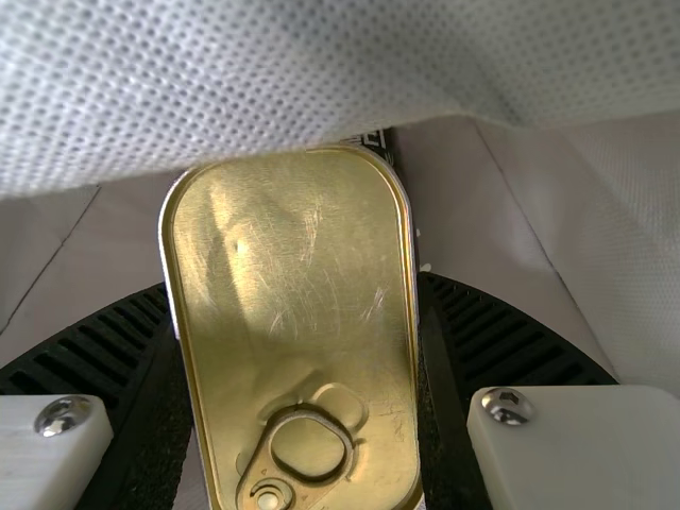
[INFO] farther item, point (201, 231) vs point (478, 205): point (478, 205)
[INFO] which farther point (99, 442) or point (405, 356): point (405, 356)
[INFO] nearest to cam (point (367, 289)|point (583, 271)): point (367, 289)
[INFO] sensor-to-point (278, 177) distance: 9.1 cm
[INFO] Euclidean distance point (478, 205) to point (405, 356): 19.7 cm
